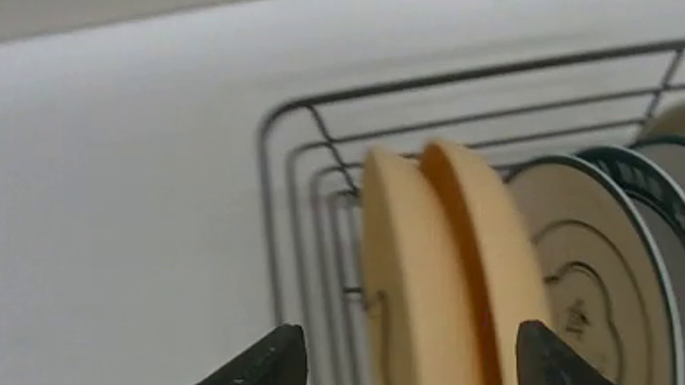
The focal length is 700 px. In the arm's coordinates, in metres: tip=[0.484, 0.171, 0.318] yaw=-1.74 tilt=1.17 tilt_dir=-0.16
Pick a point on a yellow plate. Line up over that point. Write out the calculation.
Yellow plate: pixel (421, 320)
Spot straight below the gripper: (427, 380)
Gap right in the picture: about -0.002 m
Gap up in the picture: about 0.019 m
Picture right, in the arm's axes = (cos(yaw), sin(yaw)) = (cos(-1.74), sin(-1.74)) = (-0.168, -0.986)
Picture up, in the arm's axes = (-sin(yaw), cos(yaw)) = (0.986, -0.168)
Move = gap right * picture right + gap up * picture up = -0.002 * (-0.168, -0.986) + 0.019 * (0.986, -0.168) = (0.019, -0.001) m
New position = tip + move = (0.484, 0.171) + (0.019, -0.001) = (0.503, 0.170) m
Distance to move = sqrt(0.019^2 + (-0.001)^2) = 0.019 m
Lined up already (within 0.02 m)? 0.019 < 0.02, so yes
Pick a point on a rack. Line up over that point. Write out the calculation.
Rack: pixel (559, 103)
Spot straight below the gripper: (427, 380)
Gap right in the picture: about 0.080 m
Gap up in the picture: about 0.202 m
Picture right, in the arm's axes = (cos(yaw), sin(yaw)) = (cos(-1.74), sin(-1.74)) = (-0.168, -0.986)
Picture up, in the arm's axes = (-sin(yaw), cos(yaw)) = (0.986, -0.168)
Move = gap right * picture right + gap up * picture up = 0.080 * (-0.168, -0.986) + 0.202 * (0.986, -0.168) = (0.186, -0.113) m
New position = tip + move = (0.484, 0.171) + (0.186, -0.113) = (0.670, 0.058) m
Distance to move = sqrt(0.186^2 + (-0.113)^2) = 0.218 m
Lined up already (within 0.02 m)? 0.218 >= 0.02, so no
